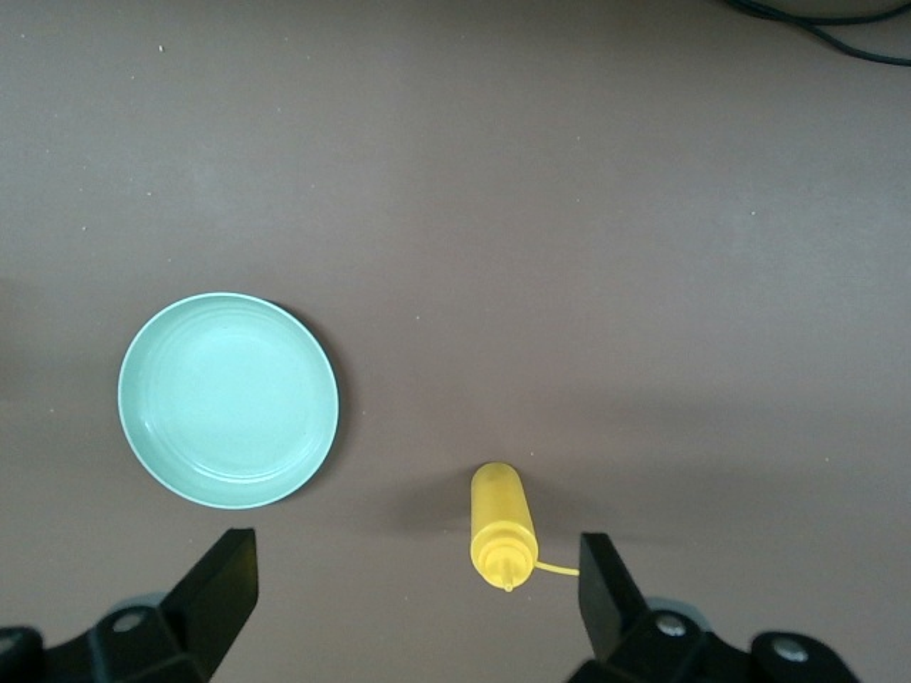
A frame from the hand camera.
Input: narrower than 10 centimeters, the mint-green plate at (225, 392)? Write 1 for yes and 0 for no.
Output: 0
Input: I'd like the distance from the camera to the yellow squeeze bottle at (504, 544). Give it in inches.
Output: 14.7 inches
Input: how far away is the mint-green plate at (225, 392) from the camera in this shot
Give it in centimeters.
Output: 50.8 centimeters
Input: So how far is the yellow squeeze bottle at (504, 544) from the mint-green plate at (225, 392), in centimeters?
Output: 29.5 centimeters
